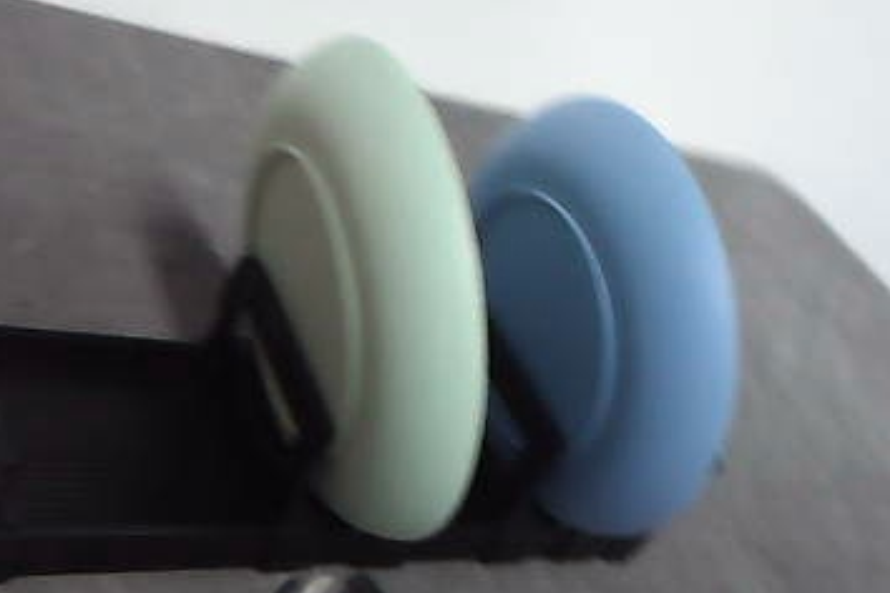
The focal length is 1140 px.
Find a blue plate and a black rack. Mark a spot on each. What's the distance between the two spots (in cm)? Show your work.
Blue plate: pixel (607, 277), depth: about 44.5 cm
Black rack: pixel (126, 453), depth: about 47.0 cm
Gap across the image: about 20.4 cm
Depth gap = 47.0 - 44.5 = 2.5 cm
Straight-line distance = sqrt(gap across the image^2 + depth gap^2) = sqrt(20.4^2 + 2.5^2) = 20.6 cm
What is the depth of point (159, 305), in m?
0.563
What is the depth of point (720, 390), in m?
0.435
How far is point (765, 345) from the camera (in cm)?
84.2
